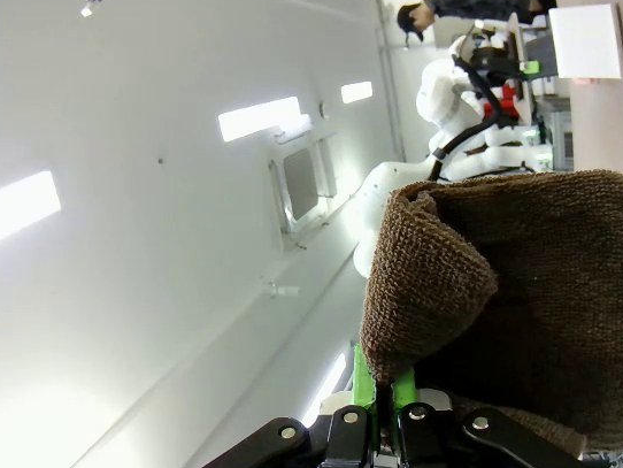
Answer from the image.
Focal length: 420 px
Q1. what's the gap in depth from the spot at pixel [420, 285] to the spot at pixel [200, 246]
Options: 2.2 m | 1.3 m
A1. 2.2 m

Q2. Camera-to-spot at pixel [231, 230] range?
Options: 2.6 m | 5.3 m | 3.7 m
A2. 2.6 m

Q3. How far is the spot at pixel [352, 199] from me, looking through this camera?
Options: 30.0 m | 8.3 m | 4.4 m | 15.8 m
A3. 4.4 m

